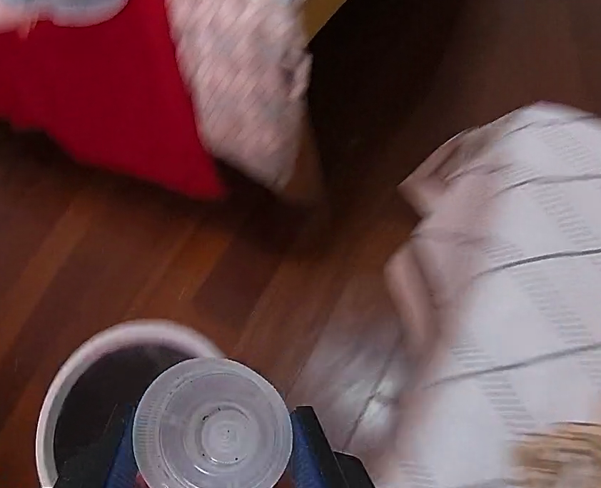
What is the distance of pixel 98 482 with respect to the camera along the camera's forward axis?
0.074 meters

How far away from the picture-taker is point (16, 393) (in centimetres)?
71.3

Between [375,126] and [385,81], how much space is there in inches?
6.80

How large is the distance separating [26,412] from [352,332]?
63.5cm

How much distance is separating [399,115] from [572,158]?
709 mm

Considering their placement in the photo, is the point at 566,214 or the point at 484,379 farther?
the point at 566,214

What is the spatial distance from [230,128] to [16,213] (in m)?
0.812

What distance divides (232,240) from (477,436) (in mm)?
682

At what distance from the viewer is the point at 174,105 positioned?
0.633 meters

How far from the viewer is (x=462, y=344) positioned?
0.700 feet

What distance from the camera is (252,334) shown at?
0.704m

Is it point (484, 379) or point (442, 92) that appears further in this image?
point (442, 92)

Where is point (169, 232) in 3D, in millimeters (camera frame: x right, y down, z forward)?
(-263, -25, 866)

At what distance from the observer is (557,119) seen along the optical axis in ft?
0.936

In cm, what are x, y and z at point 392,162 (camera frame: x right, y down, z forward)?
(18.7, -16.4, 86.1)

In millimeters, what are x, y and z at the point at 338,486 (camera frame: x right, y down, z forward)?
(10, 49, 81)

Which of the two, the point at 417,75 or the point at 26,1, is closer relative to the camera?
the point at 26,1

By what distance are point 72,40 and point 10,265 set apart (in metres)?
0.617

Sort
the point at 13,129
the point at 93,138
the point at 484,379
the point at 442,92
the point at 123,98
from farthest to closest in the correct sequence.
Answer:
the point at 13,129 > the point at 442,92 > the point at 93,138 > the point at 123,98 > the point at 484,379

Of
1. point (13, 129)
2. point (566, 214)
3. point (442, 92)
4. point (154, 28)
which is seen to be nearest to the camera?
point (566, 214)

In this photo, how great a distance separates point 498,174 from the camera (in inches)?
10.97

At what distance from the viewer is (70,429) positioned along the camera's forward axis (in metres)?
0.423

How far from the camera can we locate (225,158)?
67.6 centimetres
